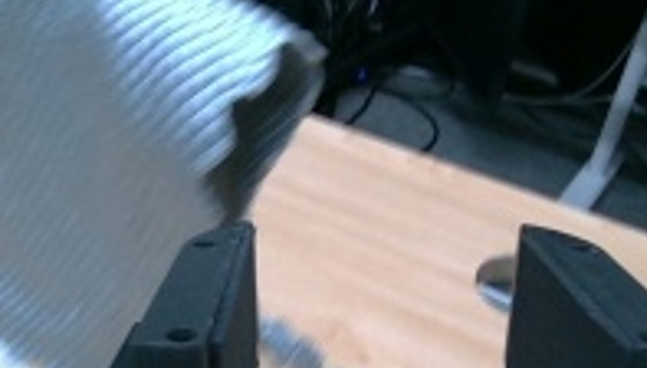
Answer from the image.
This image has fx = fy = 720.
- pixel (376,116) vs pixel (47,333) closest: Pixel (47,333)
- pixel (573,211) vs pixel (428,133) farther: Pixel (428,133)
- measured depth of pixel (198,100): 117 millimeters
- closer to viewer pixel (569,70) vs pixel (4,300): Pixel (4,300)
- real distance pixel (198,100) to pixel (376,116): 1716 millimeters
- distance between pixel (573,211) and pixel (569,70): 1644 millimeters
